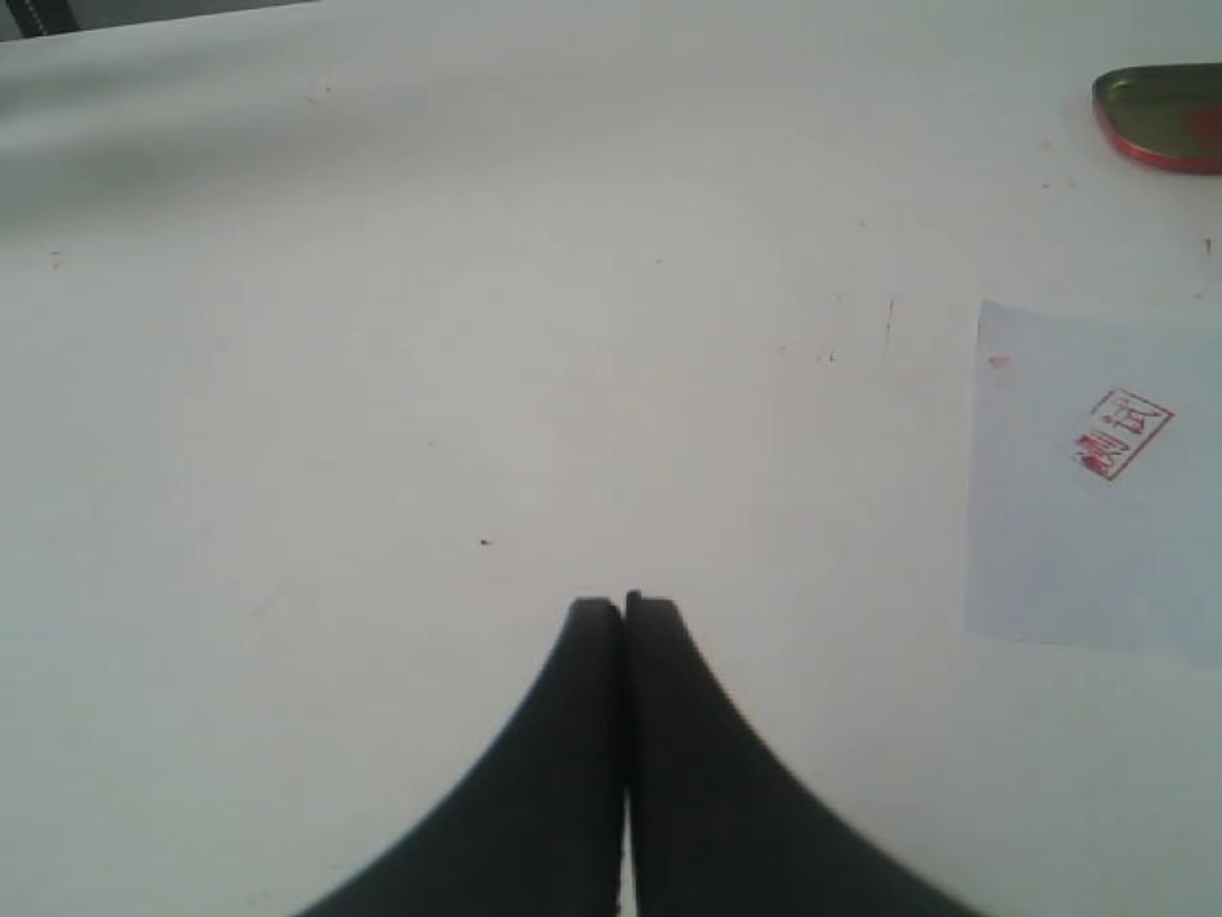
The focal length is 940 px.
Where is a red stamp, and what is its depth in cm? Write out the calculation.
Location: (1121, 425)
Edges: (1095, 408), (1139, 450)
Size in the image = sqrt((1139 - 1095)^2 + (450 - 408)^2) = 61 px
Physical size ≈ 1.9 cm
Depth = focal length * physical size / size in the image = 940 * 1.9 / 61 = 29.3 cm
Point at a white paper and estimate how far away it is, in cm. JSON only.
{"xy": [1083, 558], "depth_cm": 26.6}
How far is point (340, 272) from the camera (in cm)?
40.8
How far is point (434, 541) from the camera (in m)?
0.29
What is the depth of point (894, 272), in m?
0.37
